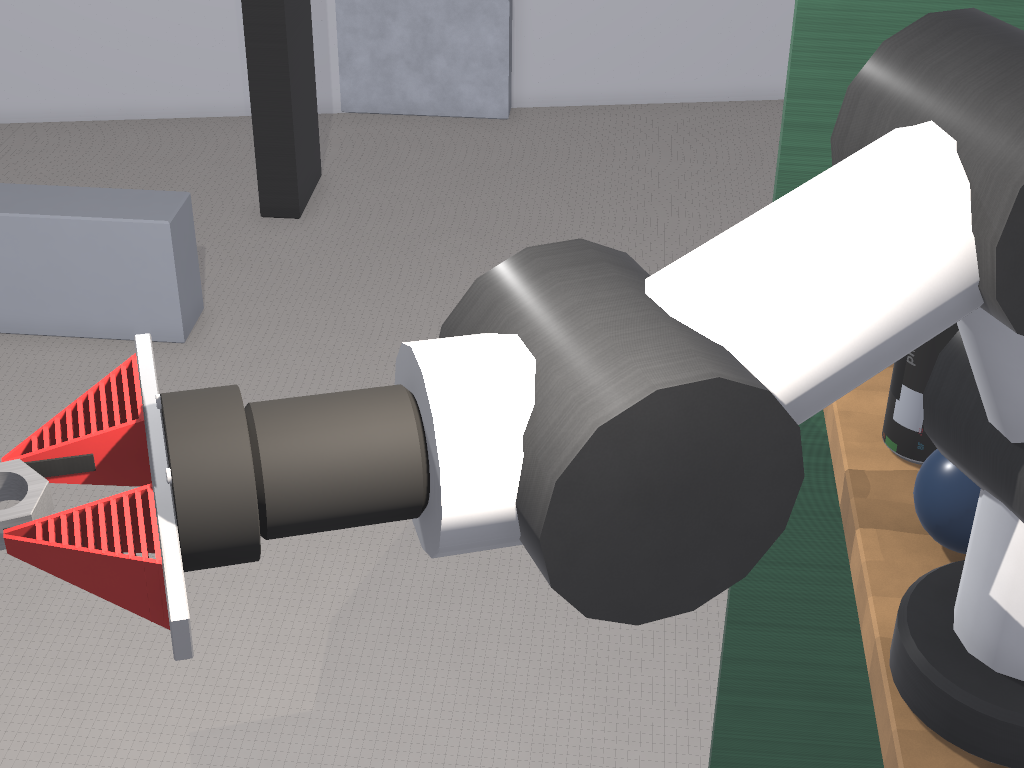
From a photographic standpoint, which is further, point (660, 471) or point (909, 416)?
point (909, 416)

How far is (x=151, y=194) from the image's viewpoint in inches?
105.74

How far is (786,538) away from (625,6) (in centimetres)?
240.5

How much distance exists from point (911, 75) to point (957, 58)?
1.8 centimetres

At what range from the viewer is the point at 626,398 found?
0.452 metres

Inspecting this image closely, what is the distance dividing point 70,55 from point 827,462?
2.679 m

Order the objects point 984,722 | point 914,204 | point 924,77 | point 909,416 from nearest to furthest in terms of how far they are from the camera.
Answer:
point 914,204, point 924,77, point 984,722, point 909,416

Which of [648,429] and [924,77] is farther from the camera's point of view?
[924,77]

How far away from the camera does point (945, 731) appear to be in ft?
2.301

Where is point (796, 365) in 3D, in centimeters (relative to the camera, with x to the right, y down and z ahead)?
(9.8, -0.6, 50.1)

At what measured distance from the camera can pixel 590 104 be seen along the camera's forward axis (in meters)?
3.782

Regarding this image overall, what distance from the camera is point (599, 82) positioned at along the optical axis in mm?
3753

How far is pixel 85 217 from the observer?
260.1cm

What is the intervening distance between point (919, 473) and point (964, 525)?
4.2 centimetres

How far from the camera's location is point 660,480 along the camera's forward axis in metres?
0.470

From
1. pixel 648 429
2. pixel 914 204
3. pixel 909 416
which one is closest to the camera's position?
pixel 648 429

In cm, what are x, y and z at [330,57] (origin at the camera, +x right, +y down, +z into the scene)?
(-45.5, -81.9, 364.2)

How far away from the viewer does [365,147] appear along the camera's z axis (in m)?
3.532

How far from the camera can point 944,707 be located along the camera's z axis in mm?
697

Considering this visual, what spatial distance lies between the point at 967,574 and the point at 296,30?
2.578 metres

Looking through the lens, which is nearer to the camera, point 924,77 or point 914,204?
point 914,204

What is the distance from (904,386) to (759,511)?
424 mm

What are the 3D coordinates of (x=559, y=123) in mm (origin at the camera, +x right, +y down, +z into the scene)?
(120, -659, 3676)
